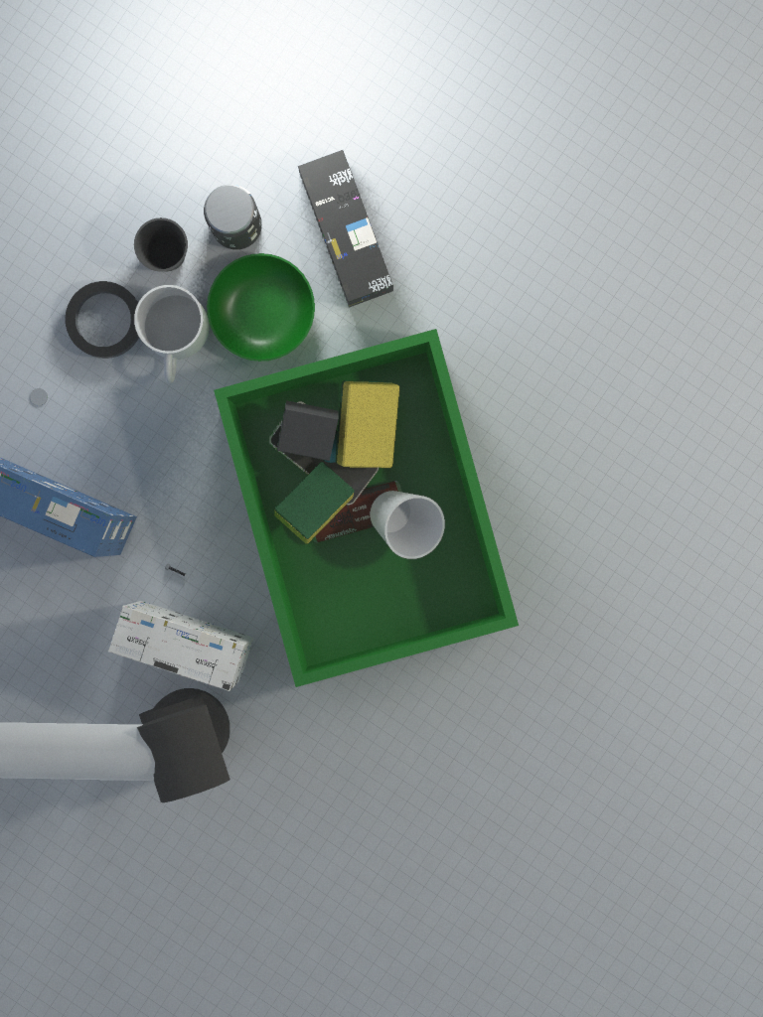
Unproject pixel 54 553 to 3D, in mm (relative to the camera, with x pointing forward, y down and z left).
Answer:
(2987, 62, 450)

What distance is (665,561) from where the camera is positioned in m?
2.987

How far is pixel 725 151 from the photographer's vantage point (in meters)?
2.994

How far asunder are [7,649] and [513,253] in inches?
34.73

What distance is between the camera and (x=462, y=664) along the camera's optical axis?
298.5cm

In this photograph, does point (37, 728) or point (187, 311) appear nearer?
point (37, 728)

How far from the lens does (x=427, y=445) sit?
2986 millimetres

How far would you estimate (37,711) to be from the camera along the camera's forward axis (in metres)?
2.985

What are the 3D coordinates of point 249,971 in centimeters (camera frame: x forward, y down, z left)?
(298.0, 63.5, 18.0)

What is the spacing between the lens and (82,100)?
2995mm

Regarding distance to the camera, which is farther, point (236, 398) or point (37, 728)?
point (236, 398)

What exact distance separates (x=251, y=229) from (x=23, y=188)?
13.65 inches

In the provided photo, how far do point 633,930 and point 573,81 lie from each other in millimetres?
1169

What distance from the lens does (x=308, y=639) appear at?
2.983m

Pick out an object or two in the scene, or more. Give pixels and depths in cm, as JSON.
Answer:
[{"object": "sponge", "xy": [314, 503], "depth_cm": 286.5}, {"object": "jar", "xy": [232, 217], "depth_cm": 284.2}]

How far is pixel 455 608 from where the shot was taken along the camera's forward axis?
9.787ft

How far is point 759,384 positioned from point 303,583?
2.243ft
